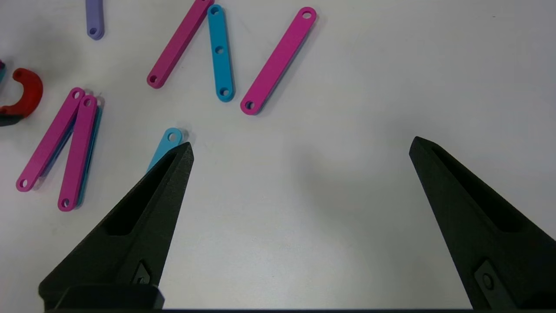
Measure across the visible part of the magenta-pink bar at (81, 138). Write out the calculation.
Physical span ~ 12.8 cm
Edges: (66, 211), (90, 95)
Apparent span = sqrt((90 - 66)**2 + (211 - 95)**2) = 118 px
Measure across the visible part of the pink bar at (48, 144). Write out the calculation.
Physical span ~ 12.9 cm
Edges: (21, 191), (81, 89)
Apparent span = sqrt((81 - 21)**2 + (191 - 89)**2) = 118 px
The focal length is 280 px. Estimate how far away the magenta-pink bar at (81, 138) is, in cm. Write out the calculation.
Depth = focal length * physical span / apparent span = 280 * 12.8 / 118 = 30.4 cm
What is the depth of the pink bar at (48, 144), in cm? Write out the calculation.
Depth = focal length * physical span / apparent span = 280 * 12.9 / 118 = 30.6 cm
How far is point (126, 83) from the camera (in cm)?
32.6
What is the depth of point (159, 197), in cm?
8.8
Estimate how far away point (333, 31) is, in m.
0.296
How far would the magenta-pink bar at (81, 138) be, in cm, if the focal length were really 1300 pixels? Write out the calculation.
Depth = focal length * physical span / apparent span = 1300 * 12.8 / 118 = 141.0 cm
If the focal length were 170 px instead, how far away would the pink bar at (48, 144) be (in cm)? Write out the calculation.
Depth = focal length * physical span / apparent span = 170 * 12.9 / 118 = 18.6 cm
